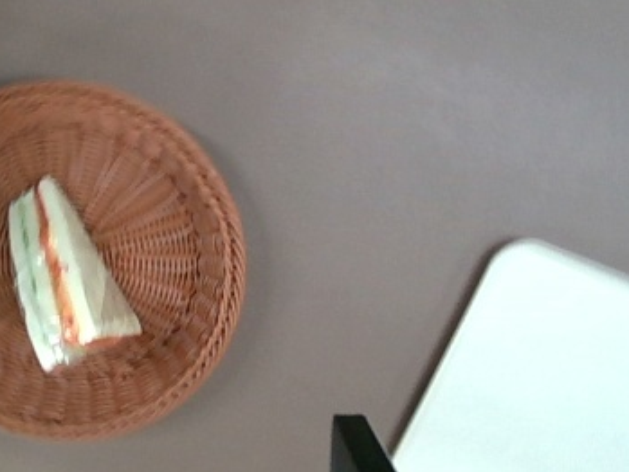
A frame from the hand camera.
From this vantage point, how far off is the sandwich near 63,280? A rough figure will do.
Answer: Approximately 49 centimeters
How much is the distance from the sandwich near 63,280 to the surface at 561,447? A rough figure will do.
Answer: Approximately 47 centimeters
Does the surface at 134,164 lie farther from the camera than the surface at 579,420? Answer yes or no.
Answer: No
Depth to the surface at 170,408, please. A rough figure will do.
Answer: Approximately 57 centimeters
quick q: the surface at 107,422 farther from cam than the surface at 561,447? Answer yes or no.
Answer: No
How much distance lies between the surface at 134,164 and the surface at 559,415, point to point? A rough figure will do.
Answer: Approximately 44 centimeters
